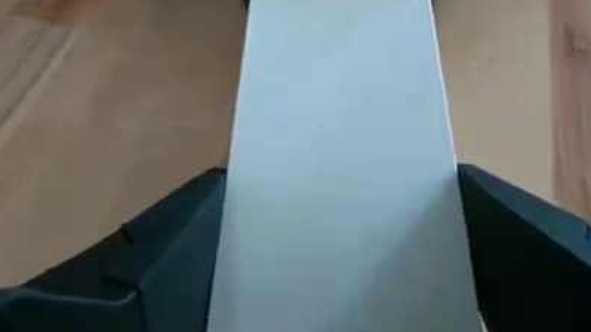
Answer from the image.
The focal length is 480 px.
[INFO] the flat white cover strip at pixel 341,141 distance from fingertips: 1.6cm
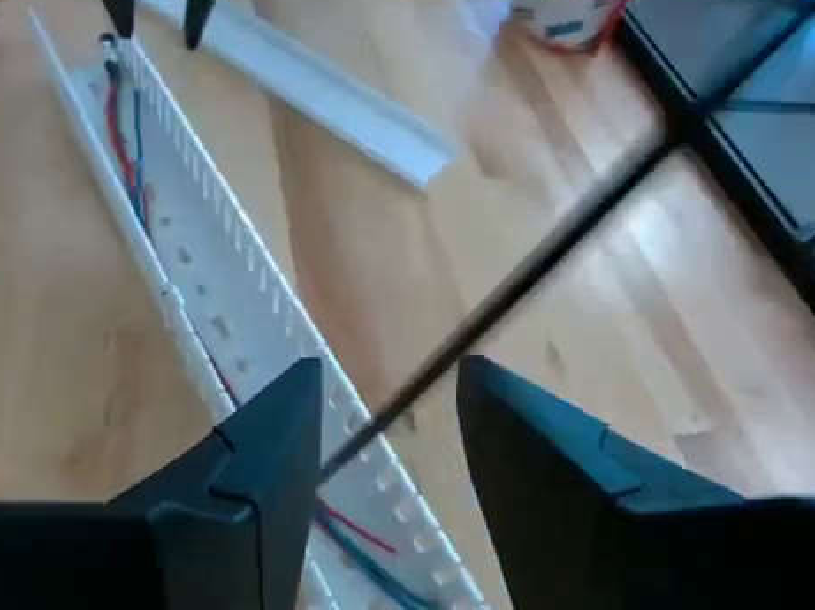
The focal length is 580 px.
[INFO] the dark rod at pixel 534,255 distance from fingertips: 26.9cm
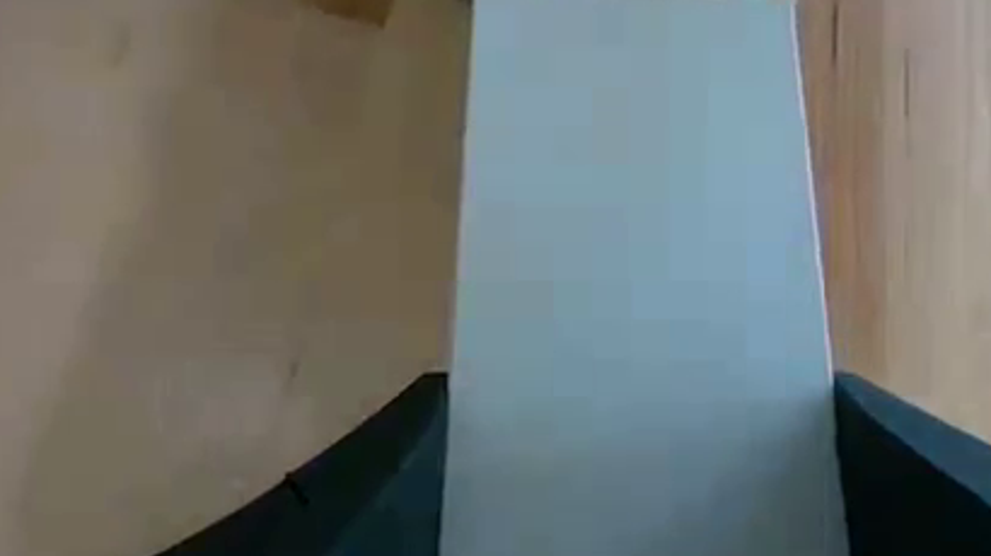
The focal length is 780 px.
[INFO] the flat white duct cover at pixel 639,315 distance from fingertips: 2.3cm
